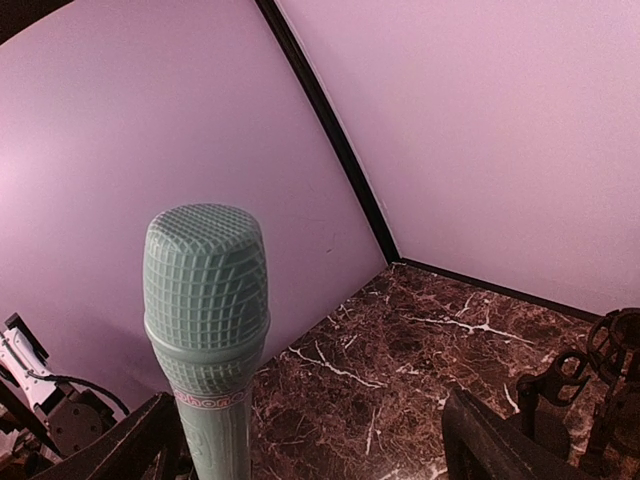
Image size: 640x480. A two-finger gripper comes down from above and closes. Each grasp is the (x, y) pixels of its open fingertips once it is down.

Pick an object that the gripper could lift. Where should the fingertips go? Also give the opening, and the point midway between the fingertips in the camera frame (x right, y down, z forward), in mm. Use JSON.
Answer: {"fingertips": [[540, 418], [550, 362]], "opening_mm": 64, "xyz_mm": [219, 138, 247]}

